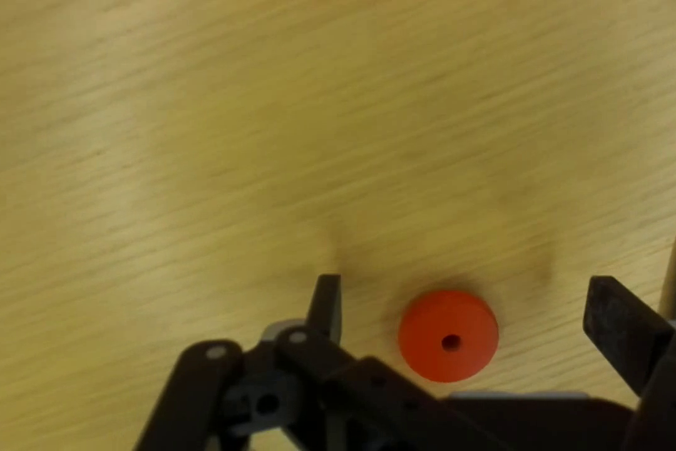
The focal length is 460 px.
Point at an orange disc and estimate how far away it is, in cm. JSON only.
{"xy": [447, 327], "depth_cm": 17.0}
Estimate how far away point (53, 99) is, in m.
0.15
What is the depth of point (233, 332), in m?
0.18
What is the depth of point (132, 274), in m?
0.17
